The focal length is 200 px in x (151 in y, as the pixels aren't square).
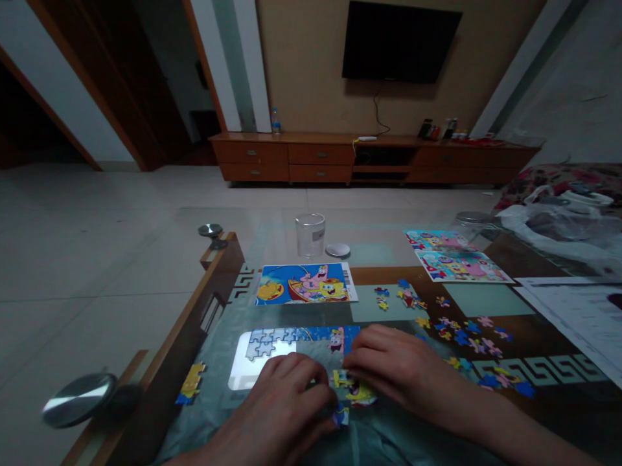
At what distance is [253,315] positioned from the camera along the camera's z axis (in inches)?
16.43

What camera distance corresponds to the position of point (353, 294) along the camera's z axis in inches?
13.31

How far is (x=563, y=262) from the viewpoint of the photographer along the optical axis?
15.75 inches

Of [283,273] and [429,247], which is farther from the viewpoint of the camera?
[429,247]

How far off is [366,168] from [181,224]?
4.406 ft

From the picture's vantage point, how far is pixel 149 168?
1995mm

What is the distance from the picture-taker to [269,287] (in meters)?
0.354

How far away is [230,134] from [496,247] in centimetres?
190.4

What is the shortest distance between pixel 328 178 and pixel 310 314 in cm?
139.5

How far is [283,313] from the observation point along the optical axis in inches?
16.49

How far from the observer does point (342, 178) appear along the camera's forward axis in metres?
1.570

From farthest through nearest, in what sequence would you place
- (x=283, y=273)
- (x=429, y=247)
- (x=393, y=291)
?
(x=429, y=247)
(x=283, y=273)
(x=393, y=291)

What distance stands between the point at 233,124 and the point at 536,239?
191.1 centimetres

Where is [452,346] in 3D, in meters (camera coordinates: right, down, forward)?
(0.192, 0.203, 0.263)

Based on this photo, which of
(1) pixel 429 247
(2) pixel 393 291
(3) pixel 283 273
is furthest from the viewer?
(1) pixel 429 247

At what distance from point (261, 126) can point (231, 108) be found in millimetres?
229

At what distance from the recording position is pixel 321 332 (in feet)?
0.942

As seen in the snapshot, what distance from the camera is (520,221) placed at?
0.477m

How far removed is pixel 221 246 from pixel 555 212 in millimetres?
809

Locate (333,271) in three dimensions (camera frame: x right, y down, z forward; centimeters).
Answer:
(4.3, 9.6, 38.3)

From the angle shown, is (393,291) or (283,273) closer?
(393,291)

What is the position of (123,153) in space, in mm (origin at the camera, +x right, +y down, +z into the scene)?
(-1556, -884, 1792)
